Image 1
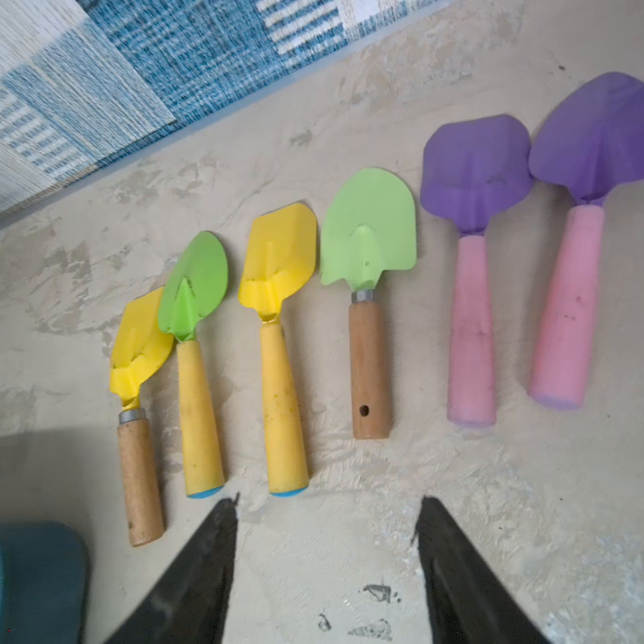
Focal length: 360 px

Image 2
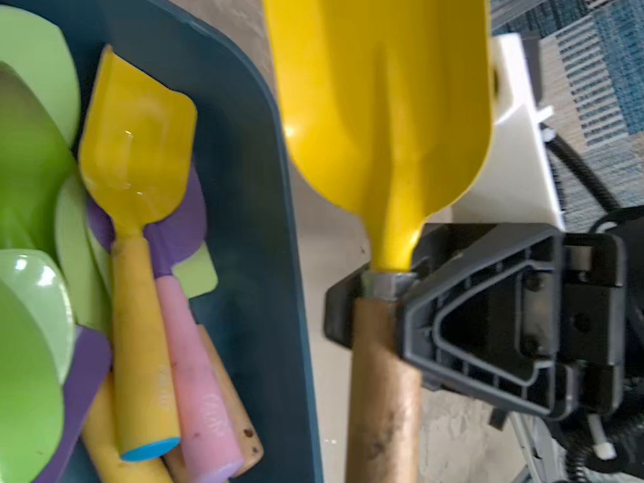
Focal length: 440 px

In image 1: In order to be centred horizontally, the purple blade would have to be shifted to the left.
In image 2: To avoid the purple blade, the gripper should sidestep right.
